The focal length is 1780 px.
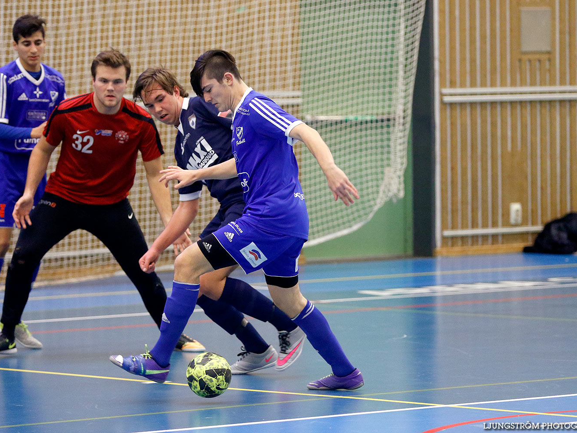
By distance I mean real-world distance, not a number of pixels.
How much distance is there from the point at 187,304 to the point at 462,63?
1738 cm

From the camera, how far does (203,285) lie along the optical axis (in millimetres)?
9797

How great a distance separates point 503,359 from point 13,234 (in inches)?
421

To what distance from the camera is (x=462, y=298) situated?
1628cm

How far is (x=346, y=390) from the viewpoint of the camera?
349 inches

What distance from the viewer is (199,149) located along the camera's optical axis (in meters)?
9.87

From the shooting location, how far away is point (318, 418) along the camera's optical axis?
303 inches

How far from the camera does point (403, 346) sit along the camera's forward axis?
11375 mm

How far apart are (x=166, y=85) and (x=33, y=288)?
393 inches

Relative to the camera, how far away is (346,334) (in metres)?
12.6

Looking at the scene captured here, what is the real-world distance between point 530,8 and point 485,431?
19.6m

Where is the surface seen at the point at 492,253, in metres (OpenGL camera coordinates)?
(2.98, -0.55, -25.92)

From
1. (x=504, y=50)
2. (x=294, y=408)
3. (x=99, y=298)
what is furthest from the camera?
(x=504, y=50)

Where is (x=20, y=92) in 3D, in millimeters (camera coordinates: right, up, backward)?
(-1922, 890, -12741)

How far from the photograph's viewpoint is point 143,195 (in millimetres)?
21780

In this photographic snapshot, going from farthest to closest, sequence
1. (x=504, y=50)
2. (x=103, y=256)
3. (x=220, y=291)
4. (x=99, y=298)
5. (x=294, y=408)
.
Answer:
(x=504, y=50), (x=103, y=256), (x=99, y=298), (x=220, y=291), (x=294, y=408)

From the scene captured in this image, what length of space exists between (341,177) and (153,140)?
4.06m

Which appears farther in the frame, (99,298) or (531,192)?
(531,192)

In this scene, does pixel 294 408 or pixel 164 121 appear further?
pixel 164 121

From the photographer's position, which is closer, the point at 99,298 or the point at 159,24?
the point at 99,298

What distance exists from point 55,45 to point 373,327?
28.5 ft

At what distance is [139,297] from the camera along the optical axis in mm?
17499

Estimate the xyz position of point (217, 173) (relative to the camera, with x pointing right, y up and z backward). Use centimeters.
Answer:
(-35, 21, -878)
